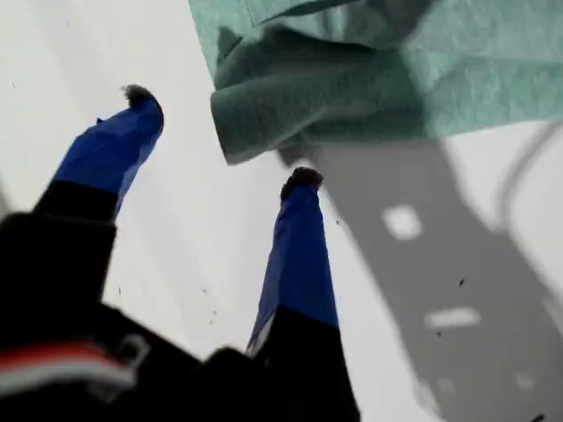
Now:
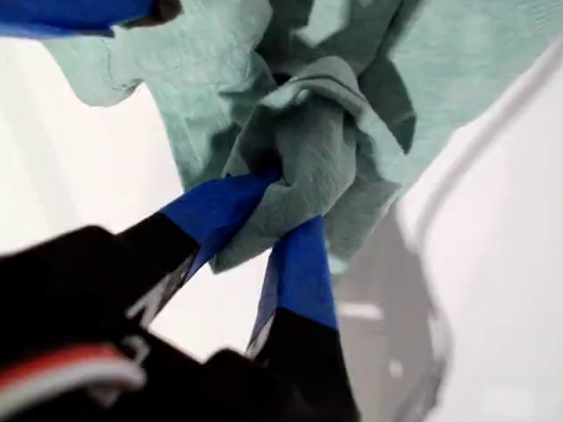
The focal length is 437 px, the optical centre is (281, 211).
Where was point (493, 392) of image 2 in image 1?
out of view
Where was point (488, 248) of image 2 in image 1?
out of view
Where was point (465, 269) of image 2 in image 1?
out of view
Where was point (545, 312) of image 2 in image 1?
out of view
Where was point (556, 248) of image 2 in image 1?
out of view
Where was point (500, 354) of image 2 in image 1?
out of view
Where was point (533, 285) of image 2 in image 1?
out of view
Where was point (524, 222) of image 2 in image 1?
out of view
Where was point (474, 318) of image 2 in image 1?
out of view
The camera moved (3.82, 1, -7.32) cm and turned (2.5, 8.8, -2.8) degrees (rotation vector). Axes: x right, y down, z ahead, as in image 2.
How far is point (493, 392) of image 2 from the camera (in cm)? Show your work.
In image 1: out of view, so can't triangulate
Estimated depth ~ 20.7 cm
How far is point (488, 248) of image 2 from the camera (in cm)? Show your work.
In image 1: out of view, so can't triangulate
Estimated depth ~ 18.5 cm
